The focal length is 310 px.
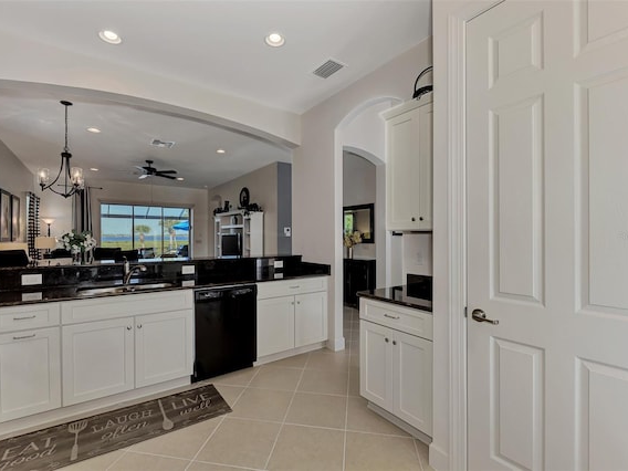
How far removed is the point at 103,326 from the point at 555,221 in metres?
2.96

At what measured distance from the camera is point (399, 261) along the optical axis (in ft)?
17.7

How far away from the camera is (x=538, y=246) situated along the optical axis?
146cm

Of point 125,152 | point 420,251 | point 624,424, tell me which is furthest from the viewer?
point 125,152

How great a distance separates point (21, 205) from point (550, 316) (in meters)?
8.43

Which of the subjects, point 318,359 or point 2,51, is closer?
point 2,51

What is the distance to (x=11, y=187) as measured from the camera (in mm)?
5346

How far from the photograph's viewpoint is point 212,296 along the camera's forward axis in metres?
2.88

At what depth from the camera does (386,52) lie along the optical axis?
2762 mm

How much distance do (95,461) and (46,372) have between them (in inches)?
30.1

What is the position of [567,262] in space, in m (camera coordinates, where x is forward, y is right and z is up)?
(1.36, 1.09, -0.12)

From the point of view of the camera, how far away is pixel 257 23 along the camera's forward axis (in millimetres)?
2313

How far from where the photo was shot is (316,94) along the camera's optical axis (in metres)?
3.56

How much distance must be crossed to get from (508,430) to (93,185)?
33.4 feet

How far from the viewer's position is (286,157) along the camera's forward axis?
20.5ft

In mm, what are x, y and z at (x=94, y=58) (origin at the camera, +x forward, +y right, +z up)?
(2666, -1957, 1580)

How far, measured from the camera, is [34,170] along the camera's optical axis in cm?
688

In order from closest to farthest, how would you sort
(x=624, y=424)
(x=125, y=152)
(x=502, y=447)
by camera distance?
(x=624, y=424)
(x=502, y=447)
(x=125, y=152)

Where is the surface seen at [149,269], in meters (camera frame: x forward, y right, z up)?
(3.06, -1.67, -0.34)

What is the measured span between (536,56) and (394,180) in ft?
3.50

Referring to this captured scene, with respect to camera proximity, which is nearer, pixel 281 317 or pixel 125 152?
pixel 281 317

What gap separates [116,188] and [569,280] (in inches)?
399
